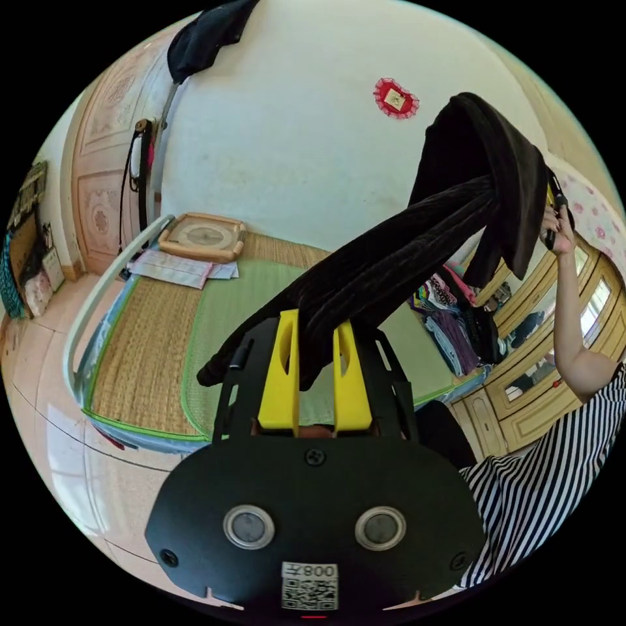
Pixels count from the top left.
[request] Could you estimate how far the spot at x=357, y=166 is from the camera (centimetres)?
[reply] Around 80.3 cm.
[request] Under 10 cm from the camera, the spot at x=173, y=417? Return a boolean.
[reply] False
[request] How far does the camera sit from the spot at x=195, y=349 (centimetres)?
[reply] The camera is 45.4 cm from the spot at x=195, y=349.
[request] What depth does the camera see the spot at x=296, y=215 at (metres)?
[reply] I'd estimate 0.980 m.
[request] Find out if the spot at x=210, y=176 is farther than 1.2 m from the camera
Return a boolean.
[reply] False
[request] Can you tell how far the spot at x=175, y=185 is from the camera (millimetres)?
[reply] 632 mm or so.
